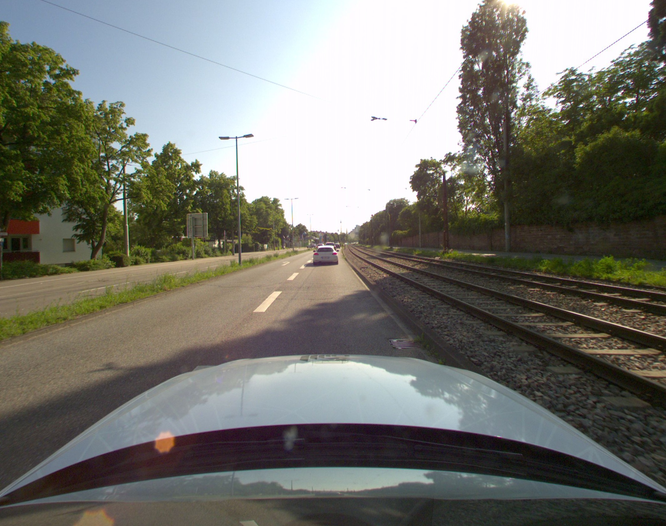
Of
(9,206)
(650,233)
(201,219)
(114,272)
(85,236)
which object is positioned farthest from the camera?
(201,219)

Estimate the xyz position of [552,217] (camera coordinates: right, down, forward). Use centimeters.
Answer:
(1387, -293, 1974)

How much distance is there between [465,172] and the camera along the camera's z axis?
85.9 ft

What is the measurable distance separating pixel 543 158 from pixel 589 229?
6.36m

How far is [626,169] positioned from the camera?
15.3m

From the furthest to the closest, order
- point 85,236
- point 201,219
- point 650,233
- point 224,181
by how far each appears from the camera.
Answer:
point 224,181 → point 201,219 → point 85,236 → point 650,233

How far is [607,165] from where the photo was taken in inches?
626

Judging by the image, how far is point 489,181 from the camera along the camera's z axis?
25.7 m

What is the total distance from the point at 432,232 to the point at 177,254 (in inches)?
1394

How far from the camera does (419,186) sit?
44.0 meters

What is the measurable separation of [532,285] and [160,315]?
9758 millimetres

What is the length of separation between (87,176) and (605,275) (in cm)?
2730

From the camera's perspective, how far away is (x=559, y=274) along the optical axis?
11.7 m

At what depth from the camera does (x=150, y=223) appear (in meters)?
44.5

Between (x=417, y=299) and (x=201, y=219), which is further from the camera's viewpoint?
(x=201, y=219)

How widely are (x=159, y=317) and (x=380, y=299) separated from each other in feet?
17.6

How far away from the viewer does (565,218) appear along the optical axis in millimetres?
18852

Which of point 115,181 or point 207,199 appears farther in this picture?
point 207,199

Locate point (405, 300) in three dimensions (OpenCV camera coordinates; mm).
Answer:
(1746, 876, 7610)

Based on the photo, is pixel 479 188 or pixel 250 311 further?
pixel 479 188

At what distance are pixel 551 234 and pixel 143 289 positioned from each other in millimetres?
23452

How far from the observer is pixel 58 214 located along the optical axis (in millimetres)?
25759

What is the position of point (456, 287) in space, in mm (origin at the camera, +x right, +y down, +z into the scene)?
(3837, 728, 9755)
